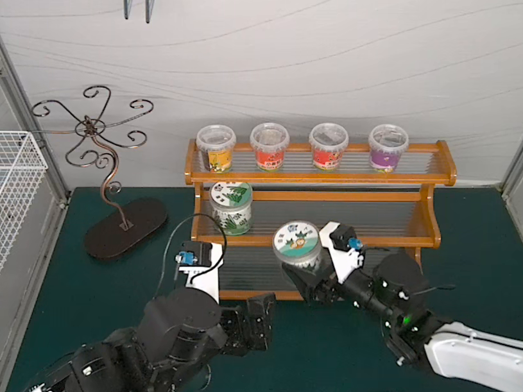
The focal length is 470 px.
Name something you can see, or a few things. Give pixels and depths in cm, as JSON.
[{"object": "small clear yellow seed container", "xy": [216, 142], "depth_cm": 82.8}, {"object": "small clear container", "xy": [328, 141], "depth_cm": 83.9}, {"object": "small clear red seed container", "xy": [269, 141], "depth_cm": 83.7}, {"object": "small clear container", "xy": [387, 141], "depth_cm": 84.2}, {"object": "jar with green tree lid", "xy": [231, 200], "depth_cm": 89.5}, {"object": "black metal jewelry stand", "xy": [138, 218], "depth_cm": 115.6}]
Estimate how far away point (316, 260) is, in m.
0.798
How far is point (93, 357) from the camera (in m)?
0.468
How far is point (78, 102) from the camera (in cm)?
94.8
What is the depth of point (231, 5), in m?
0.910
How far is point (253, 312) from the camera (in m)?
0.580
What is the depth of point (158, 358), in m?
0.460
